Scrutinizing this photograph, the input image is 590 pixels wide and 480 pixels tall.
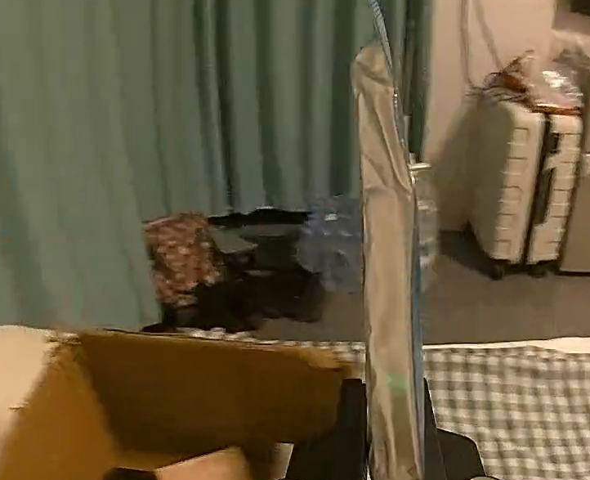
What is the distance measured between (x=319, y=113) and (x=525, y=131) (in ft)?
2.68

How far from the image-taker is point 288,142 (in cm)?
201.4

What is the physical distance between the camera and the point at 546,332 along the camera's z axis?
142.6 centimetres

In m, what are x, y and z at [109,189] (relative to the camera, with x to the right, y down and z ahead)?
(-0.460, -0.126, 1.182)

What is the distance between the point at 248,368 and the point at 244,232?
163.9 cm

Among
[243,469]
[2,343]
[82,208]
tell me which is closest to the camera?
[243,469]

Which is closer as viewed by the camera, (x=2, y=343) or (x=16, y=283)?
(x=2, y=343)

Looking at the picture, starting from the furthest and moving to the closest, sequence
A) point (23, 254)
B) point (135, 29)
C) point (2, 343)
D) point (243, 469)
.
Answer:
point (135, 29), point (23, 254), point (2, 343), point (243, 469)

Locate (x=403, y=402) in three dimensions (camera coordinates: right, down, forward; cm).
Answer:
(1.8, 2.7, 7.9)

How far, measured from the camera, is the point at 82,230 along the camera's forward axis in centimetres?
107.7

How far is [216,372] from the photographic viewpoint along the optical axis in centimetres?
35.0

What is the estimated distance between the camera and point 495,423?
0.42 meters

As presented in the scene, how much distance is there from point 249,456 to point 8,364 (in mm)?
344

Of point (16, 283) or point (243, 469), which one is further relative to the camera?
point (16, 283)

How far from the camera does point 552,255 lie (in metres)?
1.66

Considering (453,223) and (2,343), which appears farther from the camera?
(453,223)

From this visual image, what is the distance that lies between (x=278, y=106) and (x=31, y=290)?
4.257 ft

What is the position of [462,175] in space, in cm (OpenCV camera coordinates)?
(66.6, -26.6, 194.6)

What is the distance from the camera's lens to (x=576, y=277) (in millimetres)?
1676

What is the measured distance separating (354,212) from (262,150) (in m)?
0.54

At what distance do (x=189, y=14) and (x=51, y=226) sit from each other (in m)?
1.12

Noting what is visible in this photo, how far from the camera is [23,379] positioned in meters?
0.51

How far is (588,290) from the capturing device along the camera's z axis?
1.60 metres
